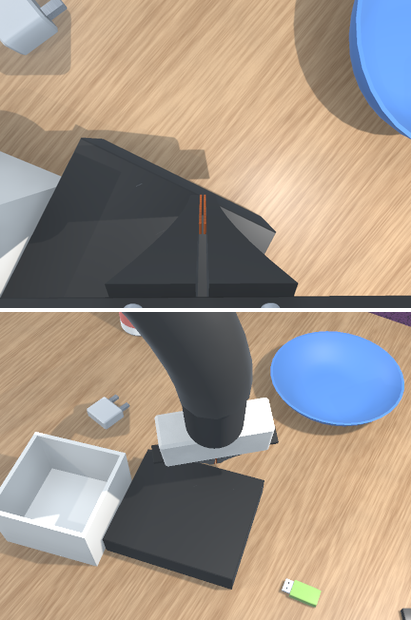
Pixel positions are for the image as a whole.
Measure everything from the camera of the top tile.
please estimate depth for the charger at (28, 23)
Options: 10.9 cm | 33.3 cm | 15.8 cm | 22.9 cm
10.9 cm
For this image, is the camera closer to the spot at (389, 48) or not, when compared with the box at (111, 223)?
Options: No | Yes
No
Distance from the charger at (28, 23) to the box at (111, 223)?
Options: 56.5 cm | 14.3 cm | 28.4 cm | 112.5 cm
14.3 cm
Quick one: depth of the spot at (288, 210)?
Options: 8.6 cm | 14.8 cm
14.8 cm
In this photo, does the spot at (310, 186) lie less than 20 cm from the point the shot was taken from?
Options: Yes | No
Yes
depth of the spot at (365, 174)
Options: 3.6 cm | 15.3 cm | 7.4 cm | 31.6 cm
15.3 cm
